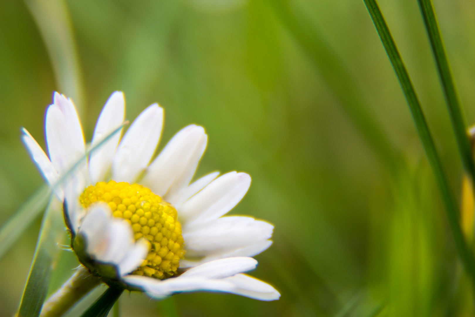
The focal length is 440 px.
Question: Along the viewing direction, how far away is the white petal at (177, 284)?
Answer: 2.5 cm

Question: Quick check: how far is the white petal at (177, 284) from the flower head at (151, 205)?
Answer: 0.7 cm

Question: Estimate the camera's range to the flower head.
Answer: 3.1 cm

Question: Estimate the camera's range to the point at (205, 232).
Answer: 3.3 cm

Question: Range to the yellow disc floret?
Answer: 3.0 cm

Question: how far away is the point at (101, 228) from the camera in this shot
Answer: 2.5 cm

